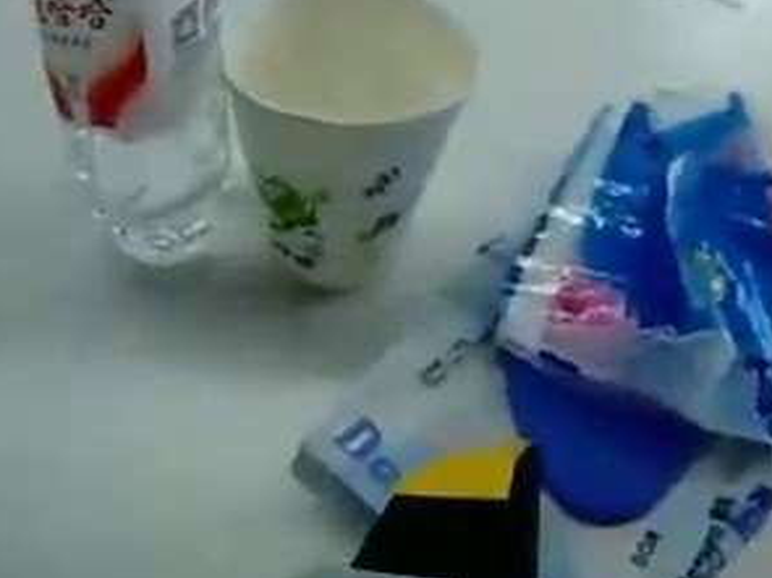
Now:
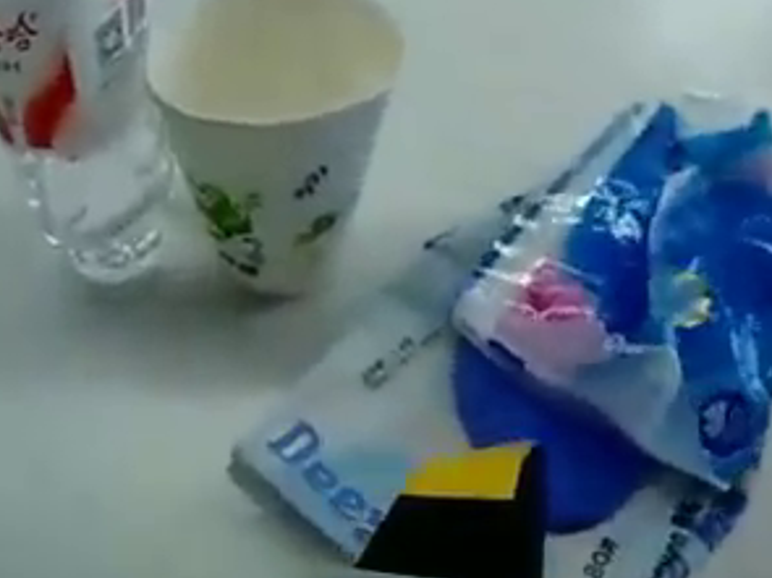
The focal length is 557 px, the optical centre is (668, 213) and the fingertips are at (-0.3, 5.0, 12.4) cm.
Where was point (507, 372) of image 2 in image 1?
[555, 377]
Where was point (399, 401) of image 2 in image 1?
[455, 400]
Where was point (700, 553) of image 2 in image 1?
[735, 544]
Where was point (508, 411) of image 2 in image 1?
[548, 414]
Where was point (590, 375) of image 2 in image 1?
[639, 370]
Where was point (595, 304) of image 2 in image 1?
[623, 302]
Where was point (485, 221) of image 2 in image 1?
[522, 230]
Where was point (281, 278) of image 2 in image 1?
[337, 272]
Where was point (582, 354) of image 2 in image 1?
[624, 351]
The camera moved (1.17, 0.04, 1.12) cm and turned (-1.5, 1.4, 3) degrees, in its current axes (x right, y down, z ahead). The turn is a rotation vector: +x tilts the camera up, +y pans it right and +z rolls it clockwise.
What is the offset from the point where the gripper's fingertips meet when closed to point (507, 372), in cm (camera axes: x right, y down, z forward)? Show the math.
Same point in image 1: (555, 377)
Lens distortion: too large to triangulate
Estimated depth ≈ 15.4 cm
Right of the camera ≈ -4.7 cm
Down from the camera ≈ 4.7 cm
From the fingertips = (right, down, depth) - fingertips = (-4.7, 4.7, 15.4) - (-0.3, 5.0, 12.4) = (-4.4, -0.3, 3.0) cm
Between the fingers? no
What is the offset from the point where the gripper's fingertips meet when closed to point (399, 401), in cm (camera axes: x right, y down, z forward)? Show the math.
Same point in image 1: (455, 400)
Lens distortion: too large to triangulate
Estimated depth ≈ 13.5 cm
Right of the camera ≈ -7.5 cm
Down from the camera ≈ 5.2 cm
From the fingertips = (right, down, depth) - fingertips = (-7.5, 5.2, 13.5) - (-0.3, 5.0, 12.4) = (-7.2, 0.2, 1.1) cm
Between the fingers? no
